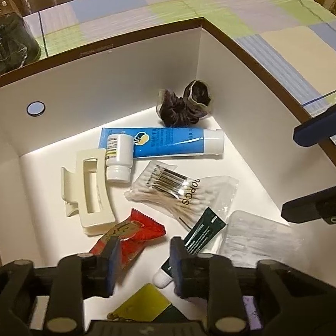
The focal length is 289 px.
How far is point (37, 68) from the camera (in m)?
0.243
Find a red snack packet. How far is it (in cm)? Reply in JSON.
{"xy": [131, 233], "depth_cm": 23.7}
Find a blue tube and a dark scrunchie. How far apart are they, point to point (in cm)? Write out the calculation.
Blue tube: pixel (172, 142), depth ≈ 30.1 cm
Dark scrunchie: pixel (187, 100), depth ≈ 29.2 cm
Offset across the image ≈ 4.7 cm
Depth offset = 30.1 - 29.2 = 0.9 cm
Total distance = √(offset across the image² + depth offset²) = √(4.7² + 0.9²) = 4.8 cm
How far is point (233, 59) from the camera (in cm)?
25.4
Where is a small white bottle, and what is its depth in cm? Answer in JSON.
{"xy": [119, 158], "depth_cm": 28.2}
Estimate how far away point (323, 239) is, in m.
0.216
